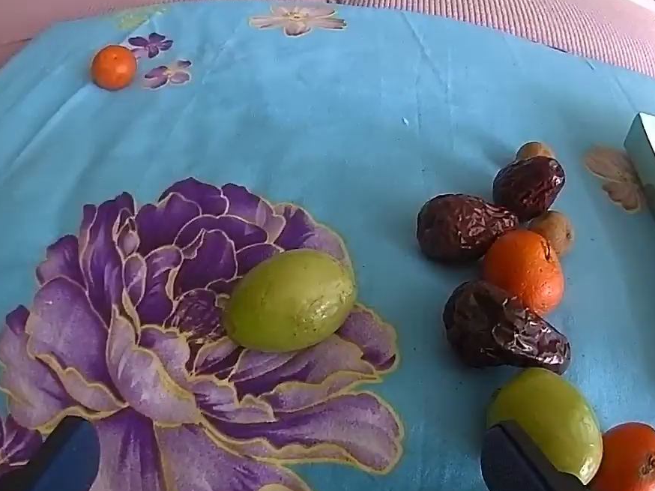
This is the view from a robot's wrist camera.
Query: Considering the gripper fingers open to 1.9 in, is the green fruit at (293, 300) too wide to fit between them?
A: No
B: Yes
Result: A
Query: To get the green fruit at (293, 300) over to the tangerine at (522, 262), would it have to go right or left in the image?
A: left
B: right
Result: B
